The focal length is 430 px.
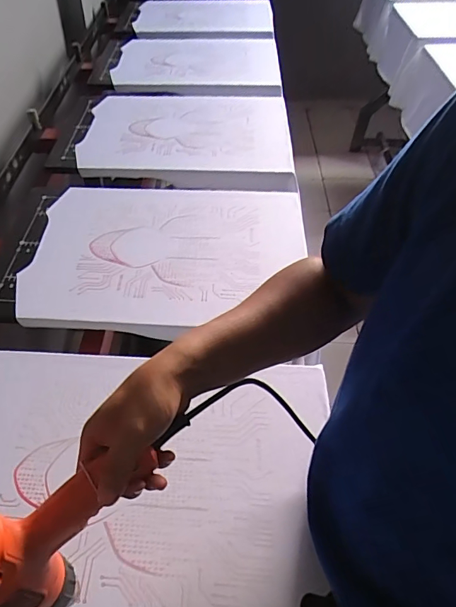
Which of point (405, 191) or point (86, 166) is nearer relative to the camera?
point (405, 191)

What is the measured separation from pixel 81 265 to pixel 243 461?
49.0 centimetres

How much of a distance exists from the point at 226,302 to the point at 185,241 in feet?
0.586

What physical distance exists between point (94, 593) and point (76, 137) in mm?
1104

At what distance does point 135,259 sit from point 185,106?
716mm

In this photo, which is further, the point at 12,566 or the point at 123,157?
the point at 123,157

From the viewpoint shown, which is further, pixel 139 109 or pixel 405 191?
pixel 139 109

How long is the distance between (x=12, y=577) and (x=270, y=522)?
1.026 feet

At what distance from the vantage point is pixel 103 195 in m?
0.972

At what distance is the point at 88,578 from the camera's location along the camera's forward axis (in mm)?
442

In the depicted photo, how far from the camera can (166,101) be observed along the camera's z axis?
135.0cm

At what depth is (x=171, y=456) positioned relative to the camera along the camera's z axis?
35.7 cm

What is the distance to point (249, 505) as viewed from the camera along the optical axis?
1.699 feet

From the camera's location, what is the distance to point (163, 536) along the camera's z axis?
18.87 inches

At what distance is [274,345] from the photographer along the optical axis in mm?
433

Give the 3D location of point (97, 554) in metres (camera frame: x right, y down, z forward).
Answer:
(-0.151, 0.290, 0.458)

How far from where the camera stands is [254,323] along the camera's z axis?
0.411 m

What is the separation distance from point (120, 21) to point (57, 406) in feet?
7.259

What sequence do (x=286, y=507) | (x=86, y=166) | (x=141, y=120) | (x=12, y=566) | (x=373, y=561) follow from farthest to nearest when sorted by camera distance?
1. (x=141, y=120)
2. (x=86, y=166)
3. (x=286, y=507)
4. (x=373, y=561)
5. (x=12, y=566)

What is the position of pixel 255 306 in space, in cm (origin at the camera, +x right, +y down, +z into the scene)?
(2.6, 0.3, 43.5)

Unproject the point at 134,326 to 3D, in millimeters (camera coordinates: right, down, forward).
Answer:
(-163, 40, 721)

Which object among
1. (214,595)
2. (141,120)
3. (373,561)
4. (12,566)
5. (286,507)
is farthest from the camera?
(141,120)

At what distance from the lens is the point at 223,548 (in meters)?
0.480
